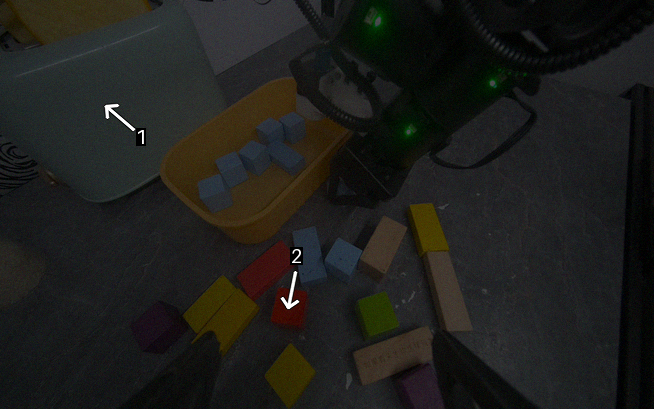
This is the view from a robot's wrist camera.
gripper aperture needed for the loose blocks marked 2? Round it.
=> 3 centimeters.
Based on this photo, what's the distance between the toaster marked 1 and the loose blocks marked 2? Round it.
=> 28 centimeters.
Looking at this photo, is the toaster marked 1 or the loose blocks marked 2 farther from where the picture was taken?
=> The toaster.
